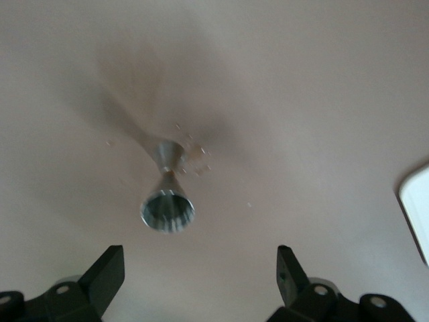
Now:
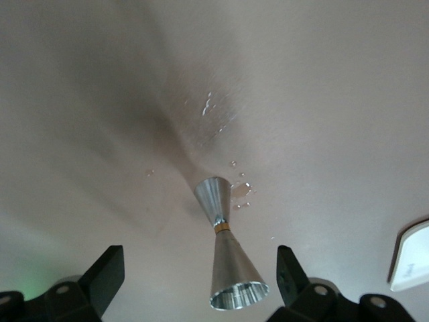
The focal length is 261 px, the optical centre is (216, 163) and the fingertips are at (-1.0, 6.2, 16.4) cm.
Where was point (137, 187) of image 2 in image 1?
[105, 159]
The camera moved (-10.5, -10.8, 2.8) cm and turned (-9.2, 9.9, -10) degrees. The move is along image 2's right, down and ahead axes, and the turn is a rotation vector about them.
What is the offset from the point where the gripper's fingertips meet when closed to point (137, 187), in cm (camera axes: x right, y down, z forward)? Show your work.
Match in image 1: (105, 159)
Lens distortion: small
Corrected for the turn = (105, 159) rotated by (9.2, -9.9, 10) degrees = (50, 88)
Shift in y = 88 − 187 = -99 px
Pixels from centre = 88 − 163 = -75 px
Depth = (focal length × move down − pixels from centre × move ahead) / shift = (261 × (-10.8) − (-75) × 2.8) / (-99) = (-2818.8 − (-210)) / (-99) = -2608.8 / (-99) = 26.4 cm
Right of the camera = (x − centre x) × depth / focal length = (137 − 216) × 26.4 / 261 = -8.0 cm
Down from the camera = (y − centre y) × depth / focal length = (187 − 163) × 26.4 / 261 = 2.4 cm
From the fingertips = (right, down, depth) − fingertips = (-8.0, 2.4, 26.4) − (-1.0, 6.2, 16.4) = (-7.0, -3.8, 10.0) cm
Between the fingers? no
